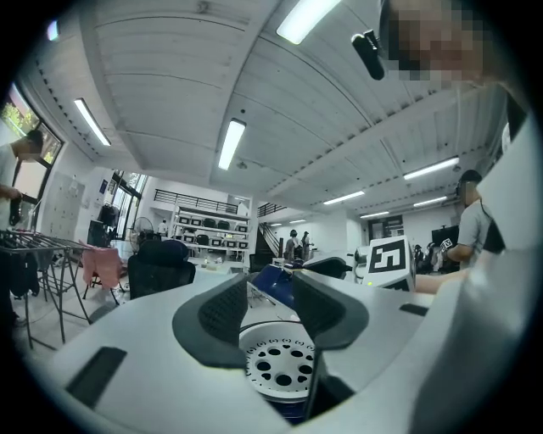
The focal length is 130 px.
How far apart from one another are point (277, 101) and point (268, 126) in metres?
0.44

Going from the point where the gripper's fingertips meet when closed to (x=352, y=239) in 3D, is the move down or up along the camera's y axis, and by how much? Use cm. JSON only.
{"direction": "down", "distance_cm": 98.2}

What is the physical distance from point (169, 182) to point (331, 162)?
26.106 feet

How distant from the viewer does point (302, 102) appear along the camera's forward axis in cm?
127.9

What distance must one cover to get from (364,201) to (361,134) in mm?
3281

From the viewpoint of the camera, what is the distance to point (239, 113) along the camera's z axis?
146.9 centimetres

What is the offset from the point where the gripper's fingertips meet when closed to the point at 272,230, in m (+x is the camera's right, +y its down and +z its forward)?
(0.154, 0.926, 6.600)

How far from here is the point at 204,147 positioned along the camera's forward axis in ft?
6.91

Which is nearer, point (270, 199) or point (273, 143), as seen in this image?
point (273, 143)

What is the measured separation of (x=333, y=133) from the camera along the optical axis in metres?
1.68

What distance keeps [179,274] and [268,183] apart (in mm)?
3093

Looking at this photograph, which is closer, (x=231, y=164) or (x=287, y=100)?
(x=287, y=100)

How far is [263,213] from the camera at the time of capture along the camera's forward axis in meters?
6.56

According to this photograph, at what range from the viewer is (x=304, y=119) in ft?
5.02

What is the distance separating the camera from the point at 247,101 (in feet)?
4.25

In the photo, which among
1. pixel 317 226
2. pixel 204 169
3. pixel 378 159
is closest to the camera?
pixel 378 159

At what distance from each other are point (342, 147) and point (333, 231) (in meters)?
3.67

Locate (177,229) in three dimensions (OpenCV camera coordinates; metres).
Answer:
(-2.275, 0.417, 2.759)

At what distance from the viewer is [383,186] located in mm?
2754

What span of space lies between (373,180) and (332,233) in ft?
8.65

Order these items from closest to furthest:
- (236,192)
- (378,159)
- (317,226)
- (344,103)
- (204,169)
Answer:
(344,103), (378,159), (204,169), (236,192), (317,226)

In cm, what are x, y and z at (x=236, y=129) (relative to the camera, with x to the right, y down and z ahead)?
(-40.4, -101.1, 136.3)

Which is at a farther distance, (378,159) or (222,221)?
(222,221)

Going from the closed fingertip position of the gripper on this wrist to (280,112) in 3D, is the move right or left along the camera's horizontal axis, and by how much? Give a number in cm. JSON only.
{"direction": "right", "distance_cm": 13.5}

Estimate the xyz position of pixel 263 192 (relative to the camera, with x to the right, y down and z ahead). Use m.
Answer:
(-0.203, -0.642, 4.101)

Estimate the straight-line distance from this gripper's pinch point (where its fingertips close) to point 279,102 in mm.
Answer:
1874

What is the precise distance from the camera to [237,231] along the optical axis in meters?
3.15
